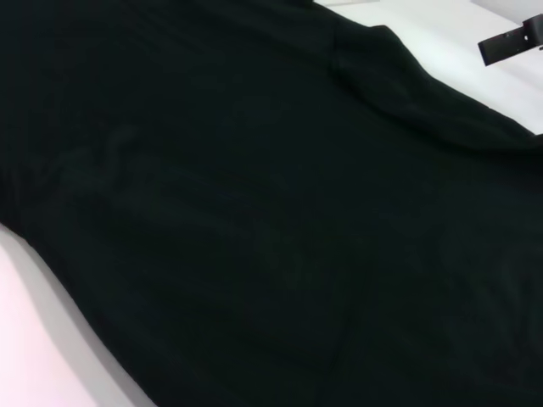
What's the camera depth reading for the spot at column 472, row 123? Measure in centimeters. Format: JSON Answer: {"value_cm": 47.8}
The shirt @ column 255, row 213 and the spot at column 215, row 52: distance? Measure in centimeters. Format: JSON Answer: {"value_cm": 21.5}
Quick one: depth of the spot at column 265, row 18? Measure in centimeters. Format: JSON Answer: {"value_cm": 56.0}
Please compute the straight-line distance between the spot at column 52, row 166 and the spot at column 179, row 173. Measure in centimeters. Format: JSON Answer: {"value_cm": 7.1}
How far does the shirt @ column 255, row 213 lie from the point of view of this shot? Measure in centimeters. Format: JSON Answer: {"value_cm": 30.9}
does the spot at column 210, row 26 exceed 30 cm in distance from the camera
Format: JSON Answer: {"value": true}
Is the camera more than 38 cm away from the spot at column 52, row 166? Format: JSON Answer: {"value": false}
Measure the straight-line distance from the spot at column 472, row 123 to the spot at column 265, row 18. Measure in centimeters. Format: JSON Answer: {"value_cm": 24.2}
